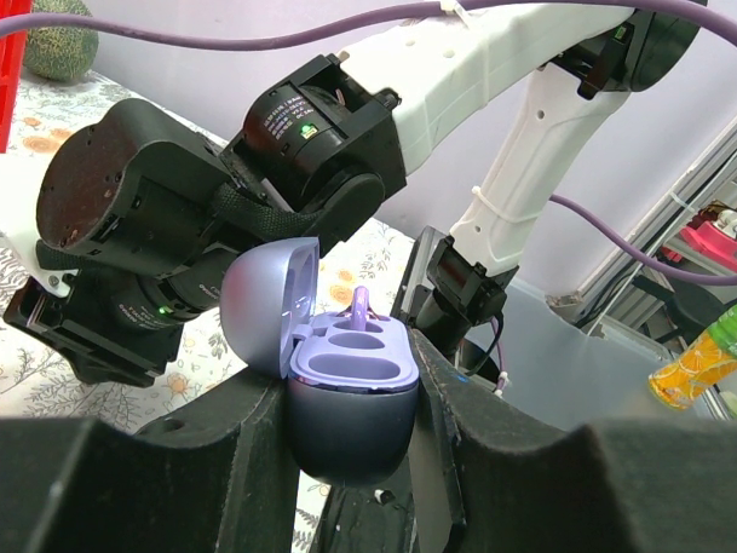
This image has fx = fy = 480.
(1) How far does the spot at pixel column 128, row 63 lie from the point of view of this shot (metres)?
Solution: 0.785 metres
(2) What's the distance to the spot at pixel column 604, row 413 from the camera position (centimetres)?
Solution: 63.6 centimetres
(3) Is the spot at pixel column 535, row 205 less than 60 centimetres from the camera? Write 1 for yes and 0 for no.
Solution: 1
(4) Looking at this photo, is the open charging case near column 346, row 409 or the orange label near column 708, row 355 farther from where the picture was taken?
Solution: the orange label
